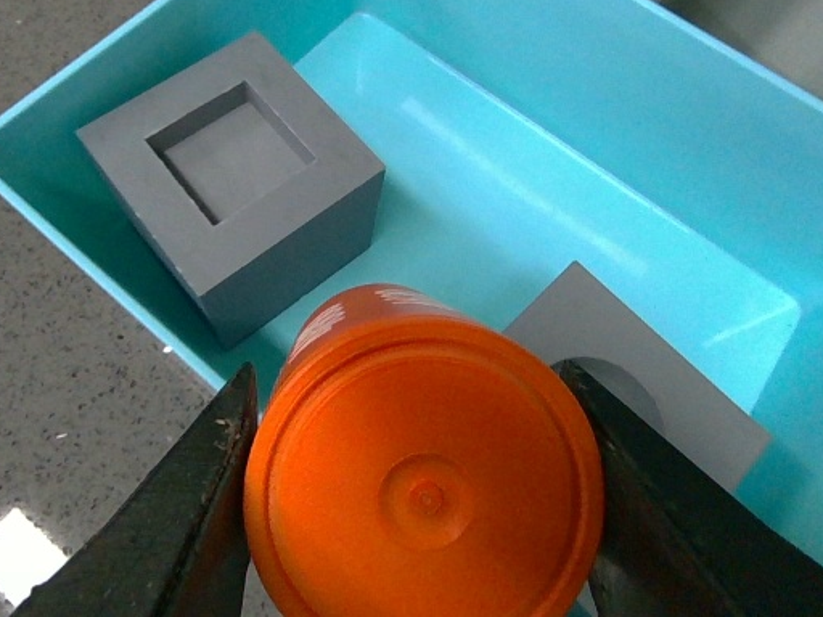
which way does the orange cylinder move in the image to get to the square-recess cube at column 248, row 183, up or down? Up.
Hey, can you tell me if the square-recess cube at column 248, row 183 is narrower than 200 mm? Yes.
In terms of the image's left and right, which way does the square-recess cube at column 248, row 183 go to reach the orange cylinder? Right.
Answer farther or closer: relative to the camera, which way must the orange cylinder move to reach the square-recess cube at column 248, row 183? Farther.
